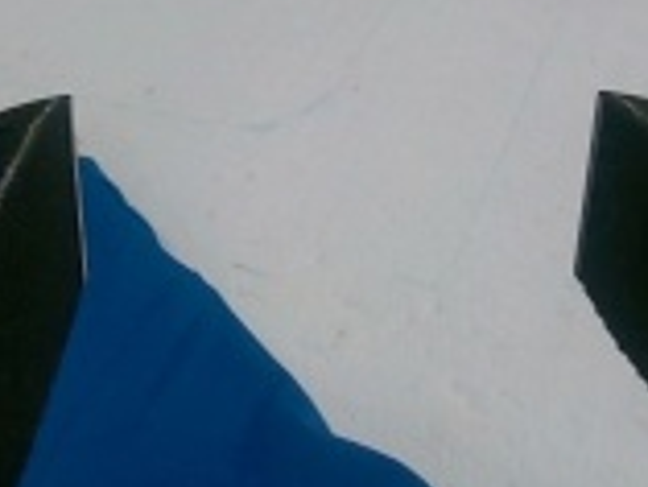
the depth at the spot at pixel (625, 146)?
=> 0.098m
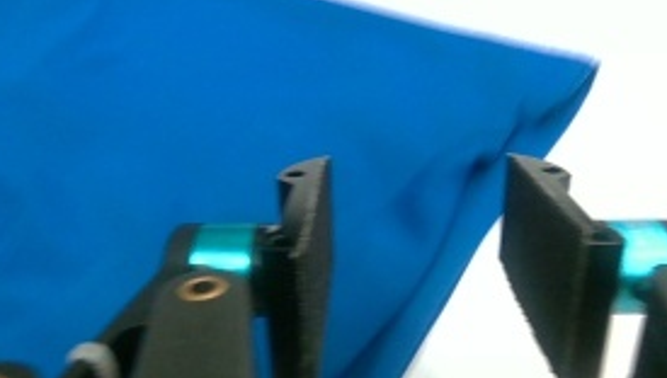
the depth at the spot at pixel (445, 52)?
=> 0.223m
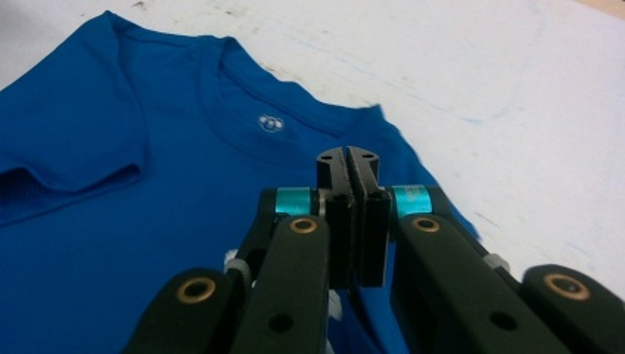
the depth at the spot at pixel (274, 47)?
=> 0.249m
